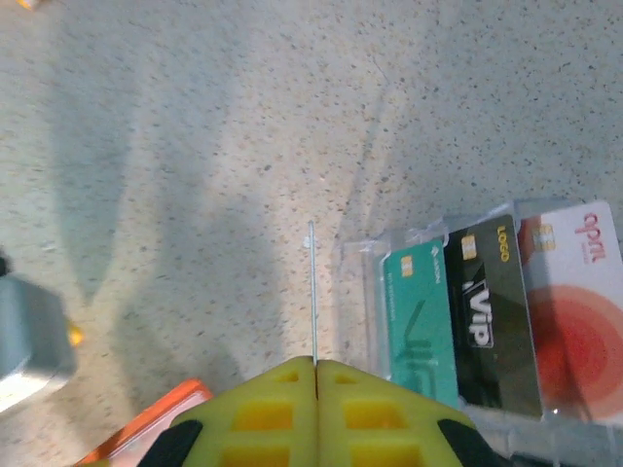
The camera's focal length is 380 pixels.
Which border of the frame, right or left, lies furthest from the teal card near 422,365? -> Left.
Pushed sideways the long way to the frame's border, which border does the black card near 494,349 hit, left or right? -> Left.
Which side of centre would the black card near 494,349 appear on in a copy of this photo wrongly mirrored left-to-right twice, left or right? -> Right.
